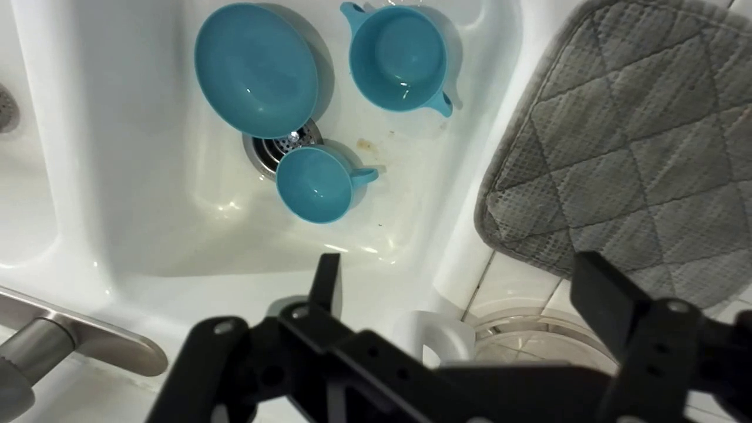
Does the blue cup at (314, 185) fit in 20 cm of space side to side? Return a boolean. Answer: True
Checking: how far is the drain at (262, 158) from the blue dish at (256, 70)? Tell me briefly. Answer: Somewhere around 11.6 cm.
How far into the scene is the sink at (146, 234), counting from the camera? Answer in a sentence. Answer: The depth is 53.0 cm.
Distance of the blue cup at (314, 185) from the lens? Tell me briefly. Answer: Roughly 55.0 cm.
